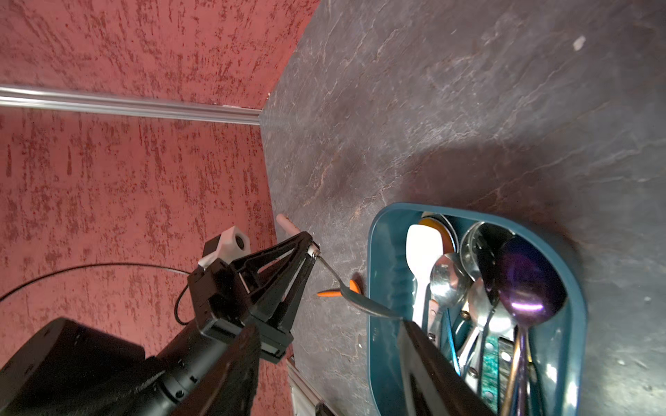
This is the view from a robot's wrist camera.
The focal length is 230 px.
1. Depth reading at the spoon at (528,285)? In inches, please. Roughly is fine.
6in
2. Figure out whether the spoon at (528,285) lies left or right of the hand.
right
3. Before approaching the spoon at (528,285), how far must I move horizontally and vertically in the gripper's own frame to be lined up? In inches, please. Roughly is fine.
right by 5in, down by 1in
